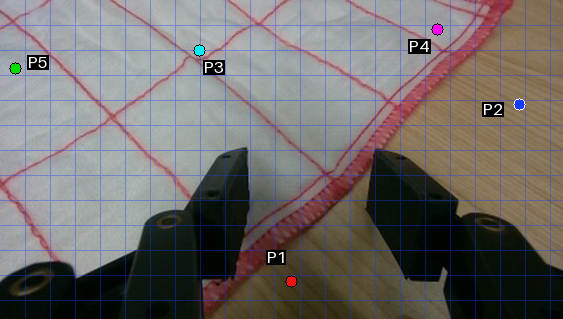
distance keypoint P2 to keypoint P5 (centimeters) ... 24.8
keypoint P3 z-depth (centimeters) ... 15.0
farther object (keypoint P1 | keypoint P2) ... keypoint P2
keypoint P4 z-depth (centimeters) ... 15.5
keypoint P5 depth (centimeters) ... 14.7
